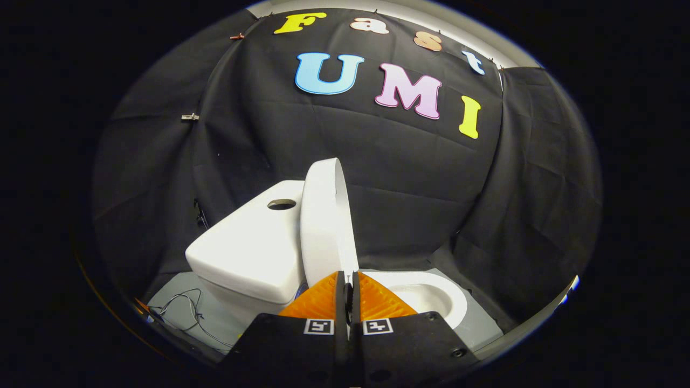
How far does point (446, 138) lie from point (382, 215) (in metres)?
0.619

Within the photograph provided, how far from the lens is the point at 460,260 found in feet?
3.605

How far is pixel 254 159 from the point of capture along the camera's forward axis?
29.87 inches

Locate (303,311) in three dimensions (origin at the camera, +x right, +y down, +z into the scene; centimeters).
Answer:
(-2.7, 7.4, 8.2)

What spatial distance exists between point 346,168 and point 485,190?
0.985 m

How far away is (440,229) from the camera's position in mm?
1078

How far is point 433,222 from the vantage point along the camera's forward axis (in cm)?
103.5

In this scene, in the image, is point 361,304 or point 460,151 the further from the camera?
point 460,151

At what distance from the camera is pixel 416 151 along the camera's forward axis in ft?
2.682

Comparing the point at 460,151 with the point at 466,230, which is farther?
the point at 466,230

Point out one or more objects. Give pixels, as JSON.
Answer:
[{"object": "open bowl", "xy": [431, 293]}, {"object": "toilet lid", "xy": [323, 226]}, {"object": "tank", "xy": [253, 253]}]

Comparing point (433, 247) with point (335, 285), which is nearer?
point (335, 285)

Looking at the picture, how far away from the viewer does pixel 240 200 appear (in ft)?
2.755

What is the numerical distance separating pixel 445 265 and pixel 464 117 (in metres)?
1.215

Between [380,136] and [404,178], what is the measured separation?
27.2 centimetres

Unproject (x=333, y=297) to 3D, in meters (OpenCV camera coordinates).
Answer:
(-0.010, 0.073, 0.100)

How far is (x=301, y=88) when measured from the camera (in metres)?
0.645

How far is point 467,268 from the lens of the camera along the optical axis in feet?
3.363
